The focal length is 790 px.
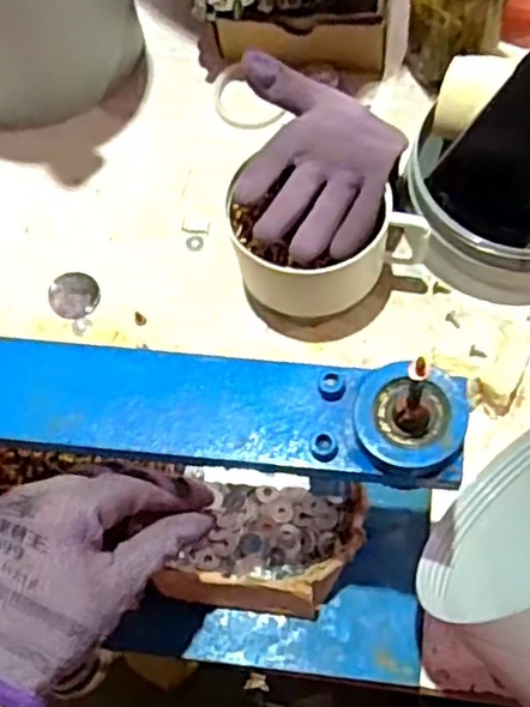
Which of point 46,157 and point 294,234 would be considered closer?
point 294,234

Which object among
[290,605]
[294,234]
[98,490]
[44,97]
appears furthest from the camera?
[44,97]

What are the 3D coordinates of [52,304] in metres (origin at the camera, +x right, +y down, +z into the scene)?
(-0.155, -0.034, 0.592)

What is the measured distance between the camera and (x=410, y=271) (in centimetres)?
58.1

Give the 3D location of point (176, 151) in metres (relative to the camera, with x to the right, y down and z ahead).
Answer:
(-0.068, -0.158, 0.639)

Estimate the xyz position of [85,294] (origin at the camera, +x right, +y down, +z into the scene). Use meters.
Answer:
(-0.131, -0.043, 0.595)

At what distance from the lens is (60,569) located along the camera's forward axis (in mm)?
345

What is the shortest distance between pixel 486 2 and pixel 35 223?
37.3 centimetres

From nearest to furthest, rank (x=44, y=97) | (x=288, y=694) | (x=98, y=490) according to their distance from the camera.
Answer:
1. (x=98, y=490)
2. (x=44, y=97)
3. (x=288, y=694)

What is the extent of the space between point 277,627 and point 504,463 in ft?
0.550

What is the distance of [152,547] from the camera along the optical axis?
38.2 centimetres

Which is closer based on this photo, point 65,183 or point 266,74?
point 266,74

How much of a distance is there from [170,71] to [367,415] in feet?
1.459

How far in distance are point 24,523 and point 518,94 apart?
1.293ft

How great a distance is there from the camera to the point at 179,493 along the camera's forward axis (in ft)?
1.272

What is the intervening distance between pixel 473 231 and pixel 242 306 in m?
0.171

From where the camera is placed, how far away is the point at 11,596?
343mm

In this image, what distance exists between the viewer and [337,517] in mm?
468

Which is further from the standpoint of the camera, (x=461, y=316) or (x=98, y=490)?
(x=461, y=316)

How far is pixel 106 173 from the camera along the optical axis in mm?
640

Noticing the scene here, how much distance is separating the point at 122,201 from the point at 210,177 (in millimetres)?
70

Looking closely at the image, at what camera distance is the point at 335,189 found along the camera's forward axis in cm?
52.4

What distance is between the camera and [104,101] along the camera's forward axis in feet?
2.181
